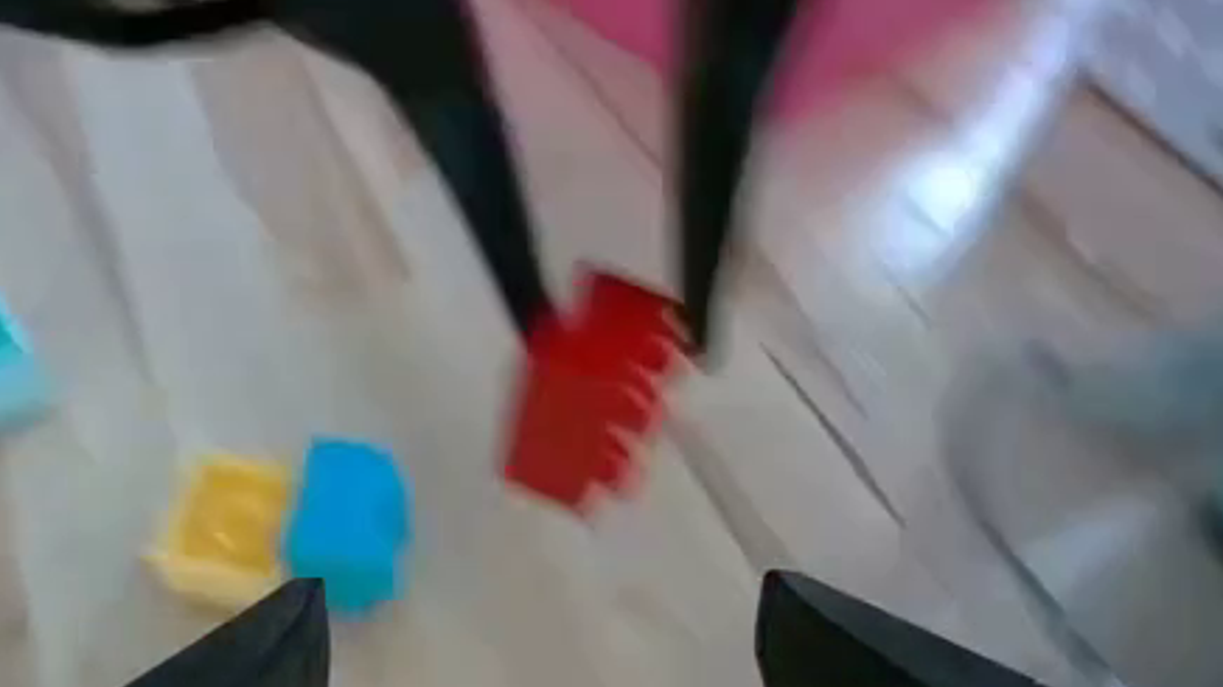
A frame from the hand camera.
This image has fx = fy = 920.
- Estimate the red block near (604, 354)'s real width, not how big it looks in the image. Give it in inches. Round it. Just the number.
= 1
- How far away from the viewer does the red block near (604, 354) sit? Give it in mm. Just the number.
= 156
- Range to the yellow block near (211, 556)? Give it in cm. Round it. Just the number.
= 22
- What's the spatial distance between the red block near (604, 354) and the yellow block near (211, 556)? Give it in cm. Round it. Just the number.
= 11
